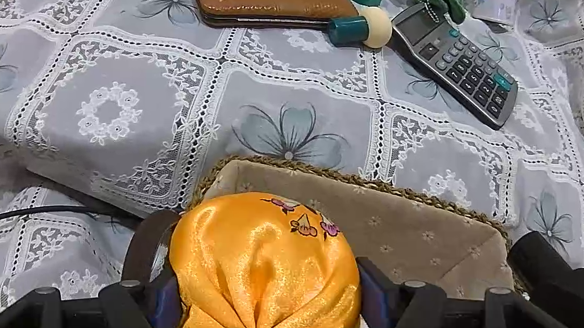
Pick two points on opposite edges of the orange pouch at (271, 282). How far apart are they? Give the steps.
Physical size ≈ 5.6 cm
Edge pixels: (178, 286), (359, 279)
Apparent size = sqrt((359 - 178)^2 + (286 - 279)^2) = 181 px
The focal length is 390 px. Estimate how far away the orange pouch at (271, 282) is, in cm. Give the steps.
Distance = focal length * physical size / apparent size = 390 * 5.6 / 181 = 12.1 cm
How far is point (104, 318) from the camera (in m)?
0.078
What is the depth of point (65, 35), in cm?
25.0
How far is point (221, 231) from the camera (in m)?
0.122
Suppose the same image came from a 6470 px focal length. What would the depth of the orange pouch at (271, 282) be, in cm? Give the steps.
Distance = focal length * physical size / apparent size = 6470 * 5.6 / 181 = 200.2 cm
